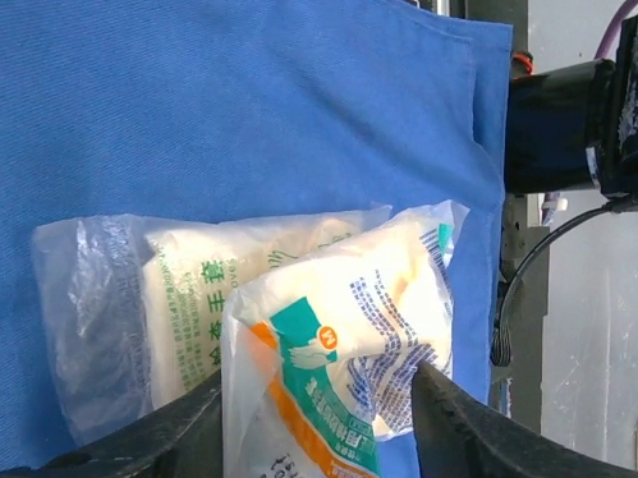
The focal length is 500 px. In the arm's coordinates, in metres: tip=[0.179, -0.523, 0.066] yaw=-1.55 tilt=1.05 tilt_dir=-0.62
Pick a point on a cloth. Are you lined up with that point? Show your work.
Cloth: pixel (187, 107)
Spot straight below the gripper: (332, 369)
Offset right in the image ≈ -0.026 m
Offset up in the image ≈ 0.078 m
Image right, in the arm's axes = (cos(yaw), sin(yaw)) = (cos(-1.55), sin(-1.55)) = (0.021, -1.000)
Image up, in the arm's axes = (-sin(yaw), cos(yaw)) = (1.000, 0.021)
Move = offset right · image right + offset up · image up = -0.026 · (0.021, -1.000) + 0.078 · (1.000, 0.021) = (0.077, 0.028) m
Goal = tip + move = (0.179, -0.523) + (0.077, 0.028) = (0.256, -0.495) m
Length of the move = √(0.077² + 0.028²) = 0.082 m
Lined up (within 0.02 m)? 0.082 ≥ 0.02, so no
